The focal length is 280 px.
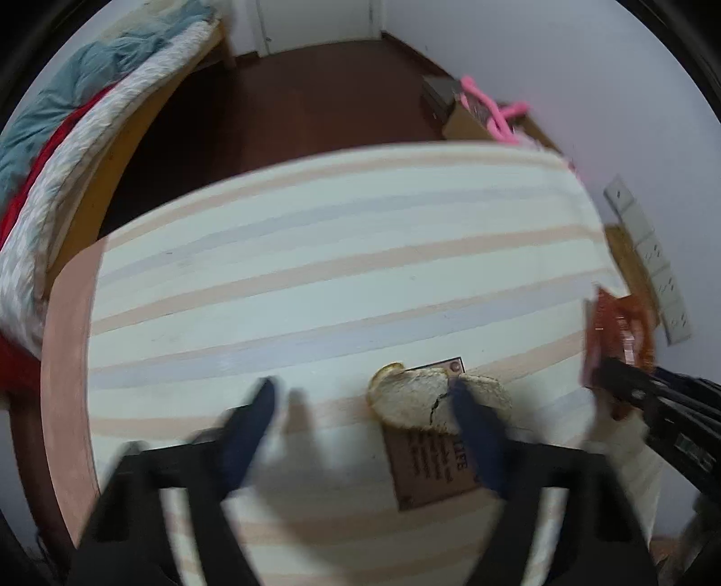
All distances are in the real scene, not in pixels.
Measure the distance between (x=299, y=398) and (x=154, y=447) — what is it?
0.107m

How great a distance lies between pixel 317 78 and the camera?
1.061 m

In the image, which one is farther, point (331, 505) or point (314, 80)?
point (314, 80)

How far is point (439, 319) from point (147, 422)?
192 mm

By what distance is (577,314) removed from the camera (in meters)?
0.147

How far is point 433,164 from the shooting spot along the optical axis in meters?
0.188

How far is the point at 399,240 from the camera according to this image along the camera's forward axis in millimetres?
164

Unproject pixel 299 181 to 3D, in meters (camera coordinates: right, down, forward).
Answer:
(-0.046, -0.090, 0.182)

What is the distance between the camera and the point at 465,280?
155 mm

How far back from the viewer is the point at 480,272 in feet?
0.513

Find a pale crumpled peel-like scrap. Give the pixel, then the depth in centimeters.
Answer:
(414, 401), 12.0 centimeters

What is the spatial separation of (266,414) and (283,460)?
4.8 centimetres

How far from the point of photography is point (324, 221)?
16.9 cm

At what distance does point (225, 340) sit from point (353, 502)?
0.367 ft

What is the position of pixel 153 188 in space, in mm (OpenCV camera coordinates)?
(-834, -469, 795)

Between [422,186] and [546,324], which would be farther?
[422,186]

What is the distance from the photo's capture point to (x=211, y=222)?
17.2cm

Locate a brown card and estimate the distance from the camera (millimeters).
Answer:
(432, 469), 120 millimeters
